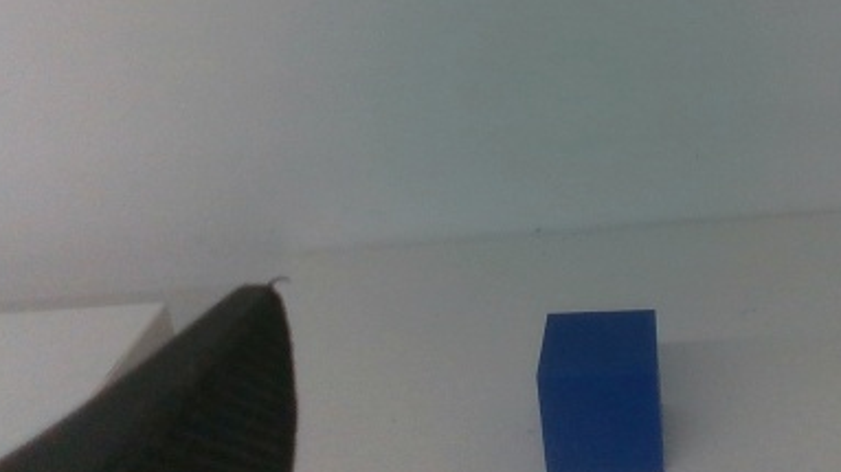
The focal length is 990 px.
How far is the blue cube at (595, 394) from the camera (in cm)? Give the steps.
Real size ≈ 5.0 cm
Edge pixels: (539, 397), (660, 391)
Size in the image = √((660 − 539)² + (397 − 391)²) = 121 px
Depth = focal length × real size ÷ size in the image = 990 × 5.0 ÷ 121 = 40.9 cm
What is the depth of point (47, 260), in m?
0.667
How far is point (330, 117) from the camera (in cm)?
63.7
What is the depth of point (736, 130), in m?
0.640
